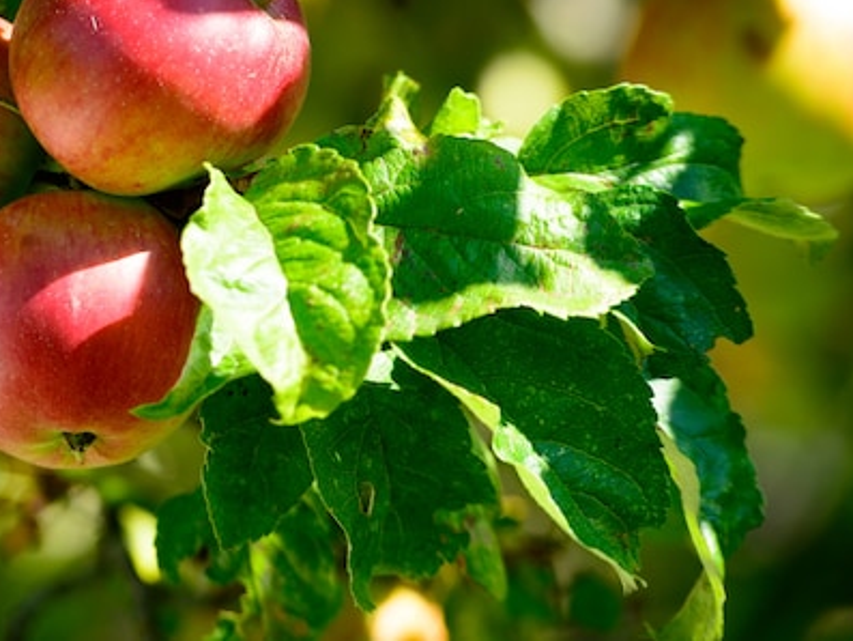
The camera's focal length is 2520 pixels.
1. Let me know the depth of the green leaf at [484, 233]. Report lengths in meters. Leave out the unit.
0.596
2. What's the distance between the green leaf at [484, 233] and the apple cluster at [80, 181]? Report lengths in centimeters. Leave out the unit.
11.1
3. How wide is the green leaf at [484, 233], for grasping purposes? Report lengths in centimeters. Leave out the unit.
4.5
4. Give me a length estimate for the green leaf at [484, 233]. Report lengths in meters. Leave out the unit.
0.081
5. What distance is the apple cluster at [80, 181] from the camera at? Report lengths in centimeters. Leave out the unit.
64.5
